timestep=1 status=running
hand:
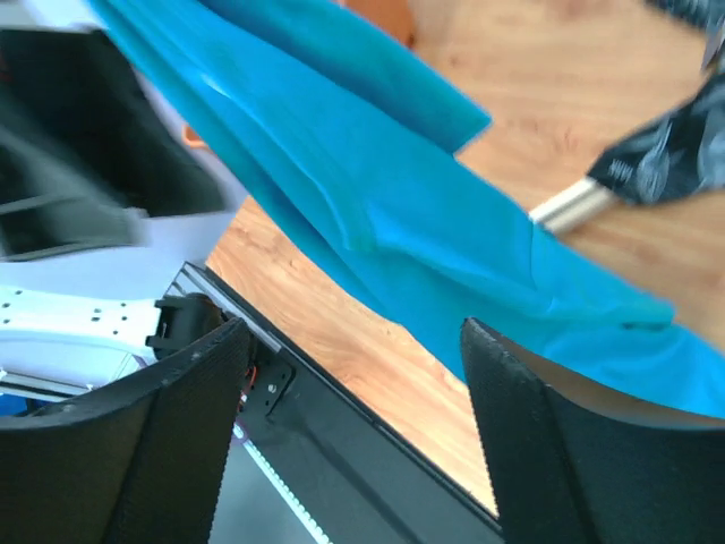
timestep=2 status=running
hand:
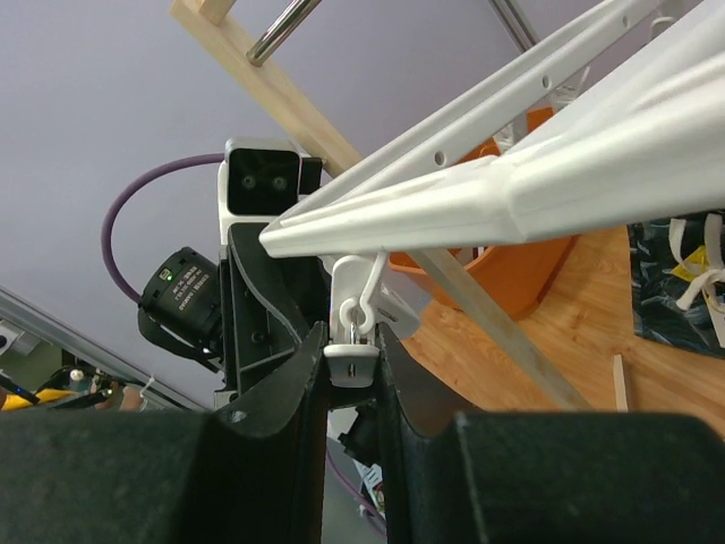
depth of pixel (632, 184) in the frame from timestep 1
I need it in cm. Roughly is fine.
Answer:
approx. 36 cm
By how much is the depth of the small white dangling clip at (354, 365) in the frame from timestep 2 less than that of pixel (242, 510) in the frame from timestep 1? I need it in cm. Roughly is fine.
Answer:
39 cm
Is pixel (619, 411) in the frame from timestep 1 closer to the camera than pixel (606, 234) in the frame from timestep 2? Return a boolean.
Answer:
true
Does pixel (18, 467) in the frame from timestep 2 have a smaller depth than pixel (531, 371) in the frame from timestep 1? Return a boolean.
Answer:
true
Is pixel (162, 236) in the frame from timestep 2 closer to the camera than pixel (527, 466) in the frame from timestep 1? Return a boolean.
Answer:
false
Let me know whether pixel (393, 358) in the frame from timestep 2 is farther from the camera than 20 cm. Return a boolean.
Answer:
false
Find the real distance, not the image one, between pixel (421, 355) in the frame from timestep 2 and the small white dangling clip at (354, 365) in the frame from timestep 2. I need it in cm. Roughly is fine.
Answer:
approx. 75 cm
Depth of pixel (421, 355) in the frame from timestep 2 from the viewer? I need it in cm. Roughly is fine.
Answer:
approx. 84 cm
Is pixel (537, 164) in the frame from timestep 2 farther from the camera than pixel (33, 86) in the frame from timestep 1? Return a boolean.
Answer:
false
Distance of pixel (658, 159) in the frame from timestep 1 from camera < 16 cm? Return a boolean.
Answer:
false
